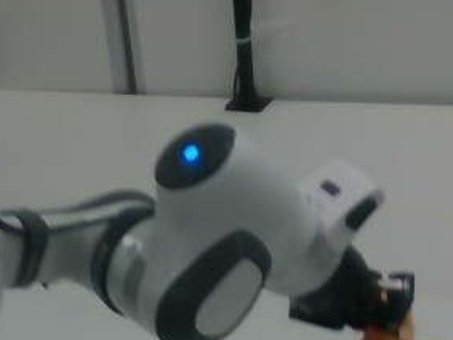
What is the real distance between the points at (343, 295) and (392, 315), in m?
0.083
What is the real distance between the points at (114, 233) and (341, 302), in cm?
22.1
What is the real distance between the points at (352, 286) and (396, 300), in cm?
6.1
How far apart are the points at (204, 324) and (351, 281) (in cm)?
17.7
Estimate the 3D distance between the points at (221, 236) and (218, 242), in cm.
0.6
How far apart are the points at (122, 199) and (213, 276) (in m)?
0.137
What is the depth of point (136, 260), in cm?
78.3
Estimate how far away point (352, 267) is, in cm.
86.5
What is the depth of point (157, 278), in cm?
76.0
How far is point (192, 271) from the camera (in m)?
0.752
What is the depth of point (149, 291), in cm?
76.5
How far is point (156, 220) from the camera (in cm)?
76.5
